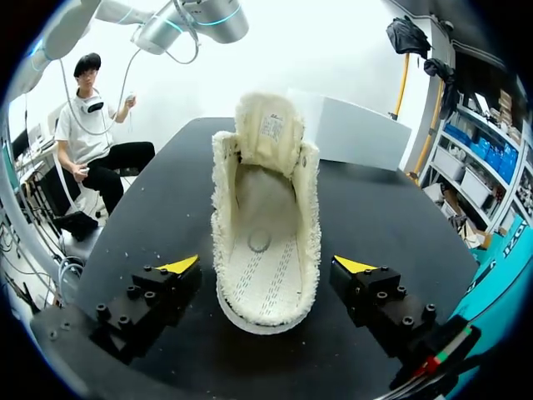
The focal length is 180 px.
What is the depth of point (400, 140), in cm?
34.9
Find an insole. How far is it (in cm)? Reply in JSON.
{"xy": [263, 275], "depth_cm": 13.5}
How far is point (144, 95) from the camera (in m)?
1.076
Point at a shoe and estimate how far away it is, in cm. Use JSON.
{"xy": [265, 224], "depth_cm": 18.1}
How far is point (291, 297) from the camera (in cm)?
12.0
